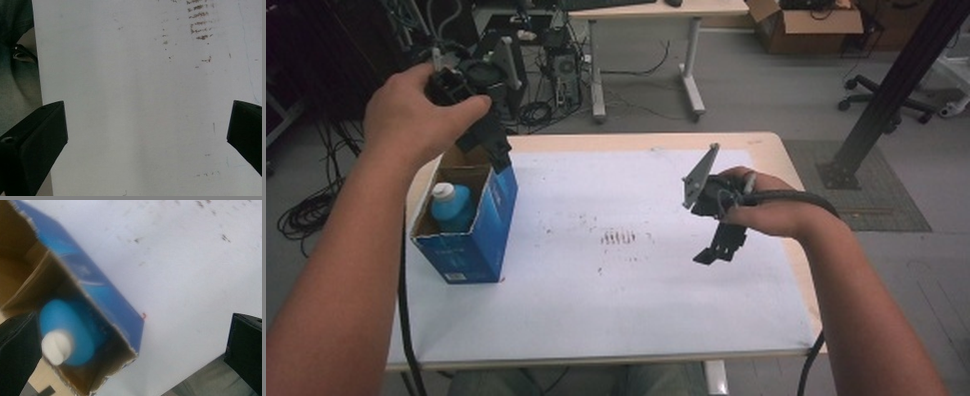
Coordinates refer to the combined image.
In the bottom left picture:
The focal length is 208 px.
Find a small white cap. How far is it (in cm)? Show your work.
Position in the image: (55, 348)
Endpoints: (46, 356), (68, 334)
Apparent span = sqrt((68 - 46)^2 + (356 - 334)^2) = 31 px
True span: about 3.0 cm
Depth = focal length * true span / apparent span = 208 * 3.0 / 31 = 20.1 cm
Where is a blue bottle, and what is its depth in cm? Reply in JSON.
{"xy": [72, 331], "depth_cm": 22.3}
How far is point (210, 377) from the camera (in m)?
0.521
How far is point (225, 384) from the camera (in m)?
0.514
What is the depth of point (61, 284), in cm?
38.9
